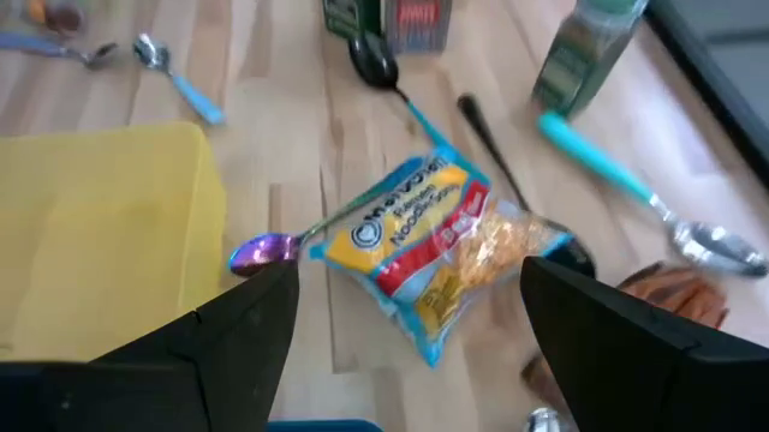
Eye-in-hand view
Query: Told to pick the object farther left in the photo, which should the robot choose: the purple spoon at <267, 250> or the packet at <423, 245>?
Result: the purple spoon
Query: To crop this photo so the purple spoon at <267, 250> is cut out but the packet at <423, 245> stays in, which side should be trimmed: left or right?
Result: left
